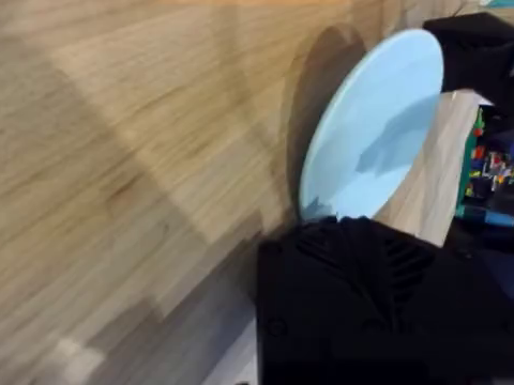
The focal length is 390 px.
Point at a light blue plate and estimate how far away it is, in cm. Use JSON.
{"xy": [377, 118], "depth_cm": 21.0}
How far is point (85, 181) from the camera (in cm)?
9.3
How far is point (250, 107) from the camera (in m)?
0.144
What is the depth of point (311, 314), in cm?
13.1
